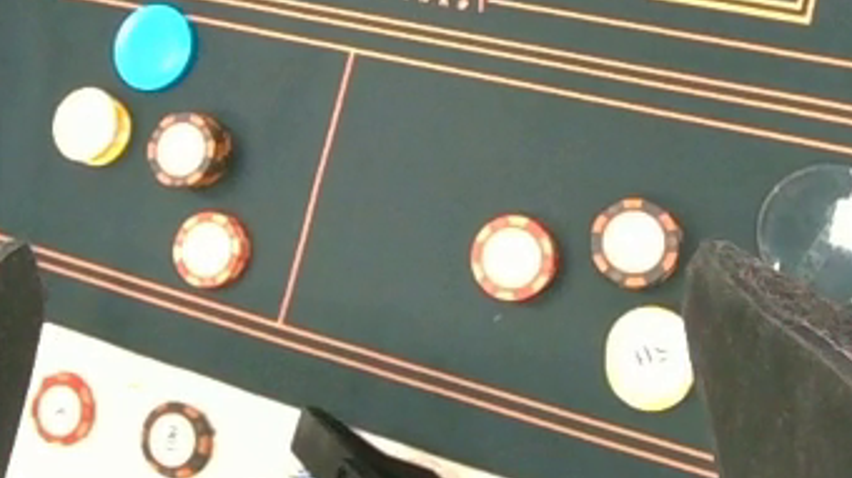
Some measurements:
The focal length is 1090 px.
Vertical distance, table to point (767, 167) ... 0 mm
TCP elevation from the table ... 389 mm
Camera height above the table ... 529 mm
